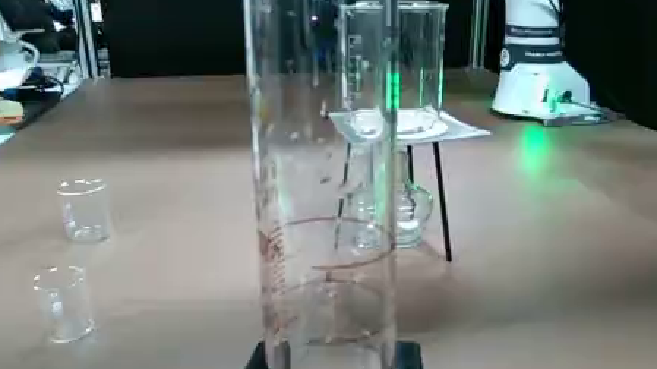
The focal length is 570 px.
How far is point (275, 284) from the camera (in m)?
0.118
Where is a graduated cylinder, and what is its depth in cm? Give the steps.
Location: (322, 194)
Edges: (256, 233), (394, 233)
Apparent size = 394 - 256 = 138 px
True size ≈ 2.8 cm
Distance = focal length · true size / apparent size = 570 · 2.8 / 138 = 11.6 cm
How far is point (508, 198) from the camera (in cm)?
74.5
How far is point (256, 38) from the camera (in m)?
0.106
